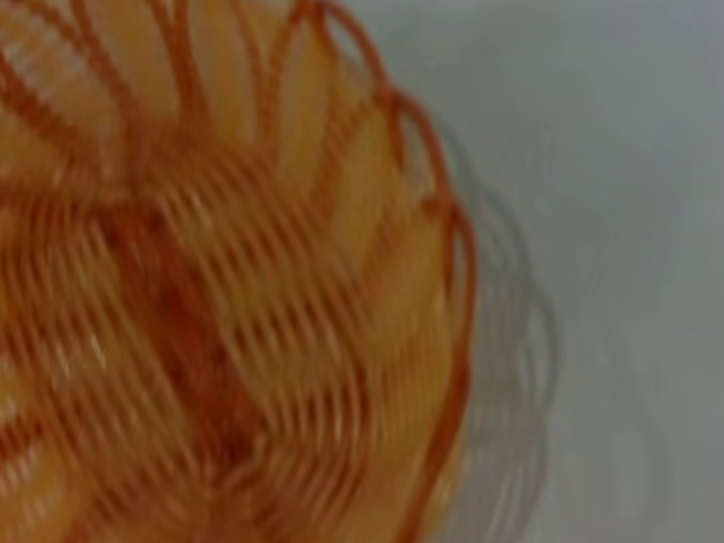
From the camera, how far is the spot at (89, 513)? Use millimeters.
247
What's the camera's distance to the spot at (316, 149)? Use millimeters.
267
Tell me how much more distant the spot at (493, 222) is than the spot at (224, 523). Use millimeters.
49
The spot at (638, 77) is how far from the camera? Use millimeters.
307
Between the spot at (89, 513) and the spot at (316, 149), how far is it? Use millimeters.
98
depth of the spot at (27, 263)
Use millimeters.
277
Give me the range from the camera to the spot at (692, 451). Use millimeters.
259
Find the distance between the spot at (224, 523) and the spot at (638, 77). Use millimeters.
160
